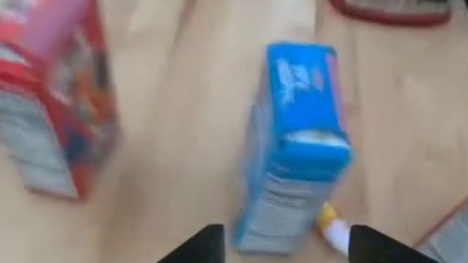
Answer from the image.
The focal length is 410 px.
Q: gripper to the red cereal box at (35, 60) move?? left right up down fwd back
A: 113 millimetres to the left, 40 millimetres up, 103 millimetres forward
